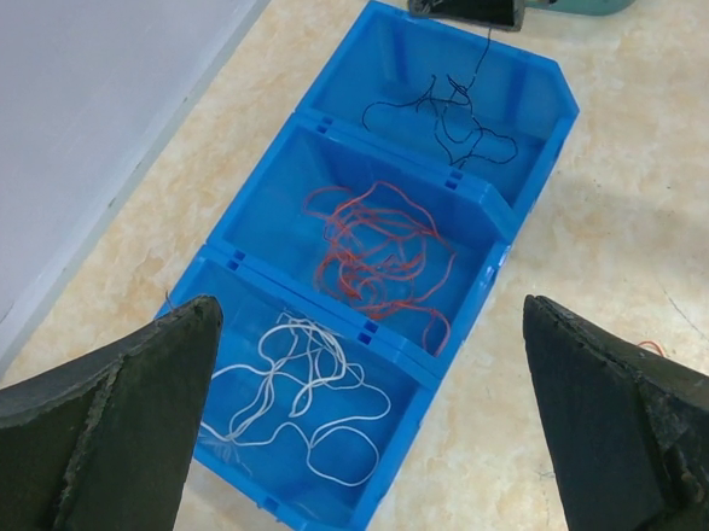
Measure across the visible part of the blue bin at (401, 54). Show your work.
Actual size ≈ 24.3 cm
Edges: (343, 40), (555, 158)
Size in the image = √((555 - 343)² + (158 - 40)²) = 243 px
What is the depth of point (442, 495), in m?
0.473
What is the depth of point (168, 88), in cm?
67.0
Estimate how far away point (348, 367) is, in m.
0.515
